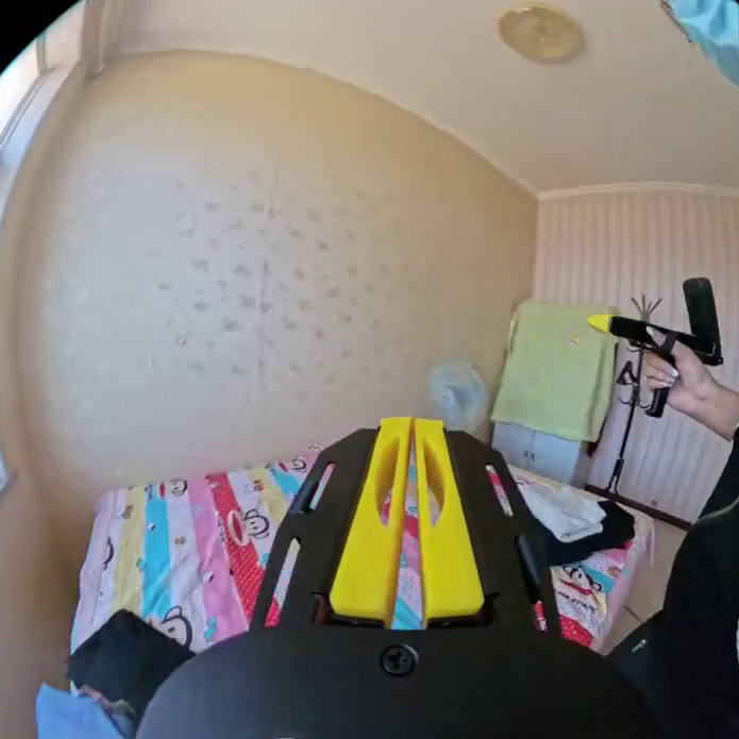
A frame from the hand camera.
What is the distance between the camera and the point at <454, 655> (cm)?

3.6 centimeters

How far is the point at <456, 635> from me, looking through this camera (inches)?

1.6 inches

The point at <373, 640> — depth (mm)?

41 millimeters

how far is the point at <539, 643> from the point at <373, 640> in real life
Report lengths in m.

0.033 meters

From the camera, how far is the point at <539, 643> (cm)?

3.4 centimeters

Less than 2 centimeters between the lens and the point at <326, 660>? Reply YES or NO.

NO

